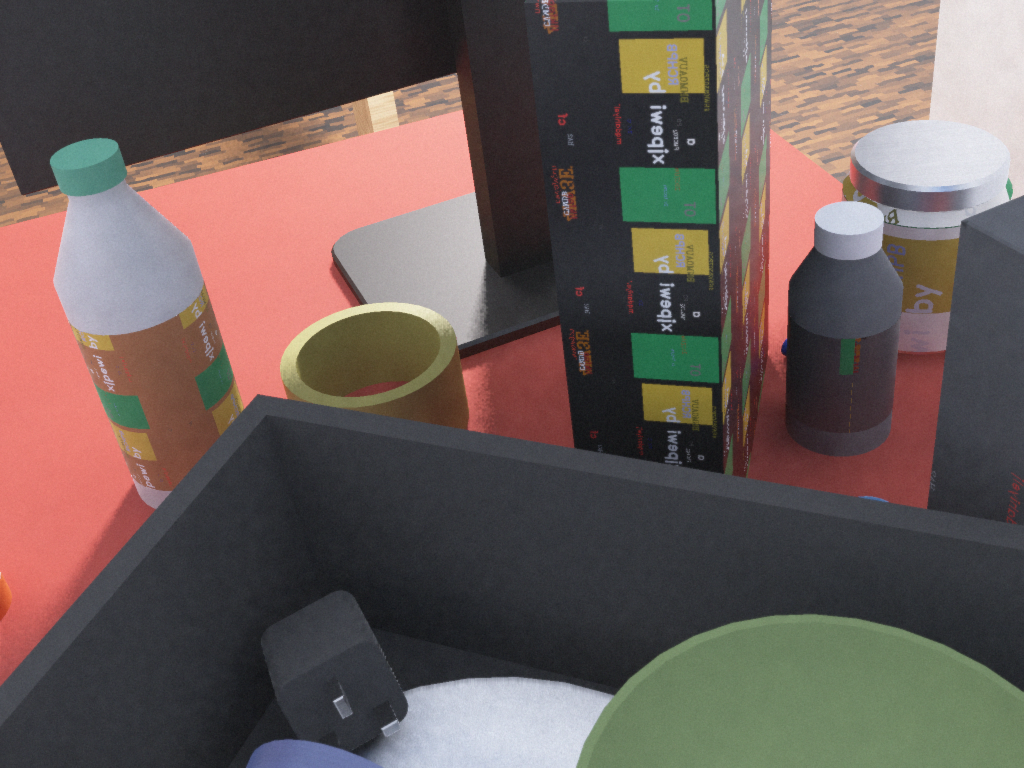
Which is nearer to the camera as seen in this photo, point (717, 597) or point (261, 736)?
point (717, 597)

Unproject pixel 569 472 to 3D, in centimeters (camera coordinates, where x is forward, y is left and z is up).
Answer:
(43.1, -2.0, -3.1)

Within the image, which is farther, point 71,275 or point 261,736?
point 71,275

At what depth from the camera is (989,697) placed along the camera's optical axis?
13.82 inches

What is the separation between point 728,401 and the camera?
18.97 inches

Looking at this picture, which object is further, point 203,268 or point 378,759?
point 203,268

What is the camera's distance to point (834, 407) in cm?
57.9

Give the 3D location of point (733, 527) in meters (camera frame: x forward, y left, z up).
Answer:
(0.417, -0.076, -0.049)

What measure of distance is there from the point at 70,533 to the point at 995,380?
17.62 inches

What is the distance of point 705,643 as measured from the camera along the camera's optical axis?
365 millimetres

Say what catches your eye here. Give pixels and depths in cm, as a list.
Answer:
- bottle (141, 320): 55.3 cm

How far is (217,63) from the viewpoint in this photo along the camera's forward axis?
2.084 ft

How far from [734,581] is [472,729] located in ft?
0.39

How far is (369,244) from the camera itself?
0.80m

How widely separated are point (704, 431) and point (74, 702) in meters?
0.25

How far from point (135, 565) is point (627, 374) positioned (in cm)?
19.1

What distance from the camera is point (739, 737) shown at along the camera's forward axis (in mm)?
361

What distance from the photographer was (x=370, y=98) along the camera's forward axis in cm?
206.5
